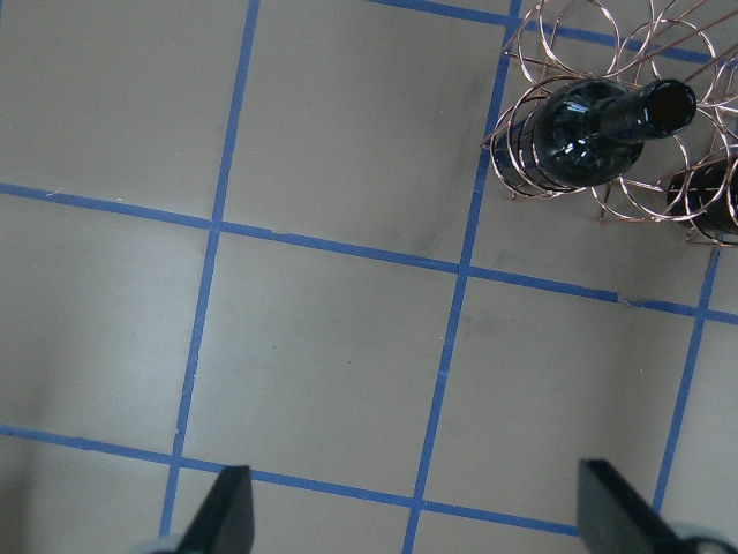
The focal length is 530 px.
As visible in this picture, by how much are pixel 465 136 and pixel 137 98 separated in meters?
0.314

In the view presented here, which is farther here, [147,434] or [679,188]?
[147,434]

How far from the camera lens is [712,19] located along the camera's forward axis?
50.3cm

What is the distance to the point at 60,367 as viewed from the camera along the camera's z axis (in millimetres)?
525

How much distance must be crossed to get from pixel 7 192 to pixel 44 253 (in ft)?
0.224

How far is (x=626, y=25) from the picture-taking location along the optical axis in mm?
503

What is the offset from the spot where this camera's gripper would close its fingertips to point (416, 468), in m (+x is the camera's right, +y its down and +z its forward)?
(0.030, 0.134, 0.372)

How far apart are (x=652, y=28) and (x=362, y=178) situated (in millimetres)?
293

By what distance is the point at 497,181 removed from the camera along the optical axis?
51.3 centimetres

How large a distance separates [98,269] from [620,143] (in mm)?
468

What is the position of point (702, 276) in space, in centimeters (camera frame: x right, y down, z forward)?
(31.9, 0.3, 51.9)

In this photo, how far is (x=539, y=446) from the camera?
20.88 inches

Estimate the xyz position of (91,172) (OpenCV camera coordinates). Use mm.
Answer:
(-273, -97, 512)

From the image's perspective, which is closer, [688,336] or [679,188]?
[679,188]

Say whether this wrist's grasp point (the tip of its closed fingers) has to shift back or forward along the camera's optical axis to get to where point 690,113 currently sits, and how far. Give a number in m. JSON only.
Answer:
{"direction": "forward", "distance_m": 0.099}

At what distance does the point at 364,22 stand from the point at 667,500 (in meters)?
0.556

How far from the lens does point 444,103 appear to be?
0.508m

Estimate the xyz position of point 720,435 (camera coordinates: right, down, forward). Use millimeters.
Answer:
(344, 162, 529)

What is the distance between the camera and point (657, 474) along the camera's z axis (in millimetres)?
532

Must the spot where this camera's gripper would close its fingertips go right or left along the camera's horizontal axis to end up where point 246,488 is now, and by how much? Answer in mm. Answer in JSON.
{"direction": "left", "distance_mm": 44}

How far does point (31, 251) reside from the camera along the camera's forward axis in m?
0.517

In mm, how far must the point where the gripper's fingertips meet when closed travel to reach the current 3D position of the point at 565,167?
261

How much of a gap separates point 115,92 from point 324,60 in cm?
20.1

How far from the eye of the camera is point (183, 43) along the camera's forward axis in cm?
50.4
